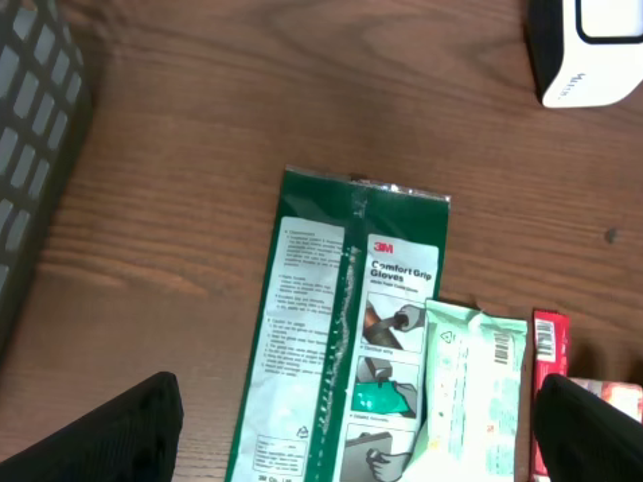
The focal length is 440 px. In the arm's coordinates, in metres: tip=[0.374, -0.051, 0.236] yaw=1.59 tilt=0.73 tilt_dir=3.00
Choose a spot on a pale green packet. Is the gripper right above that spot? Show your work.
Pale green packet: at (475, 345)
Where the gripper would land: (305, 370)
Offset right in the picture ≈ 0.126 m
Offset up in the picture ≈ 0.020 m
Picture right, in the arm's axes = (cos(yaw), sin(yaw)) = (cos(1.59), sin(1.59)) = (-0.019, 1.000)
Picture up, in the arm's axes = (-sin(yaw), cos(yaw)) = (-1.000, -0.019)
Move = offset right × picture right + offset up × picture up = 0.126 × (-0.019, 1.000) + 0.020 × (-1.000, -0.019) = (-0.022, 0.126) m
Goal = tip + move = (0.374, -0.051) + (-0.022, 0.126) = (0.352, 0.075) m
Distance to move = √((-0.022)² + 0.126²) = 0.128 m
Lined up (within 0.02 m)? 0.128 ≥ 0.02, so no
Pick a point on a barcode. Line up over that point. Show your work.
Barcode: at (546, 343)
Where the gripper would land: (305, 370)
Offset right in the picture ≈ 0.191 m
Offset up in the picture ≈ 0.021 m
Picture right, in the arm's axes = (cos(yaw), sin(yaw)) = (cos(1.59), sin(1.59)) = (-0.019, 1.000)
Picture up, in the arm's axes = (-sin(yaw), cos(yaw)) = (-1.000, -0.019)
Move = offset right × picture right + offset up × picture up = 0.191 × (-0.019, 1.000) + 0.021 × (-1.000, -0.019) = (-0.025, 0.191) m
Goal = tip + move = (0.374, -0.051) + (-0.025, 0.191) = (0.349, 0.140) m
Distance to move = √((-0.025)² + 0.191²) = 0.193 m
Lined up before the move (within 0.02 m)? 0.193 ≥ 0.02, so no
